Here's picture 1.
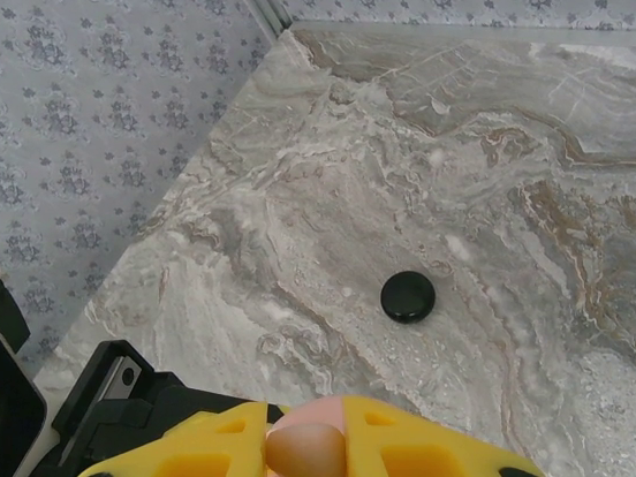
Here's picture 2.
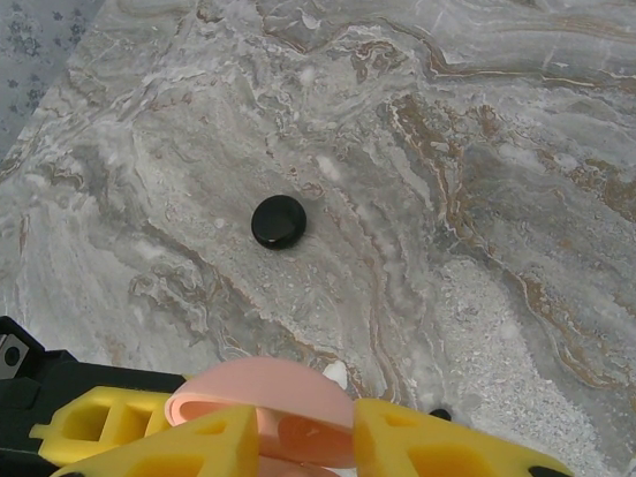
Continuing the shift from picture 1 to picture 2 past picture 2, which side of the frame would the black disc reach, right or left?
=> Left
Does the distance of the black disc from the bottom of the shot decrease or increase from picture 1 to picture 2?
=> Increase
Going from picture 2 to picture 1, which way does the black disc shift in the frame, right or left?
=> Right
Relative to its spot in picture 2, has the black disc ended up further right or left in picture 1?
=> Right
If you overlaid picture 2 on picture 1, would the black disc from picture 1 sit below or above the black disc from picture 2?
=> Below
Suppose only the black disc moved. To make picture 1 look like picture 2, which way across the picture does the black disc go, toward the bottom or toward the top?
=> Toward the top
